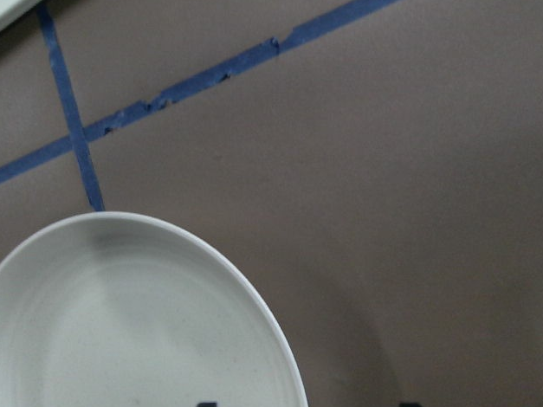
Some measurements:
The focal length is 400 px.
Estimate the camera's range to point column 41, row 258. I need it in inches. Around 8.7 inches.
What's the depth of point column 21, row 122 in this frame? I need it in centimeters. It's about 24.8 centimeters away.
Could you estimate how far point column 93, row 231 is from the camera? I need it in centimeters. 21.3 centimeters, roughly.
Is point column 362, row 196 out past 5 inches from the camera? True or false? True
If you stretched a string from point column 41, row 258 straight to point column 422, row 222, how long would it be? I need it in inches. About 7.9 inches.
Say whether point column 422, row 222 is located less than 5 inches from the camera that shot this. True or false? False
